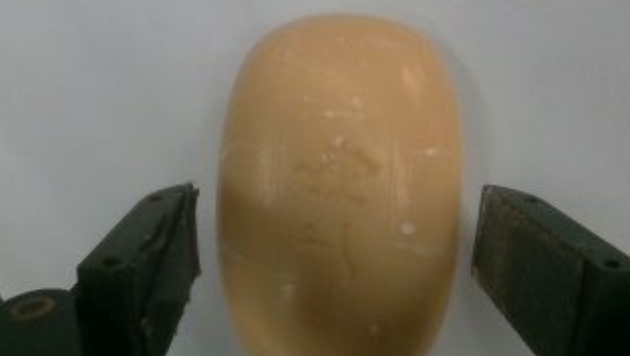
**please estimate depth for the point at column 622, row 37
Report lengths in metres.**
0.115 m

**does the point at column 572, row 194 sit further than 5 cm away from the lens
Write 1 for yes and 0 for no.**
1

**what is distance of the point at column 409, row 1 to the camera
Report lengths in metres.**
0.118 m

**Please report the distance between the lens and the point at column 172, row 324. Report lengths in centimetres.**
7.7 cm

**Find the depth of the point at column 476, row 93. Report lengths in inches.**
4.6 in

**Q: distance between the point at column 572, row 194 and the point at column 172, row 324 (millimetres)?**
104 mm

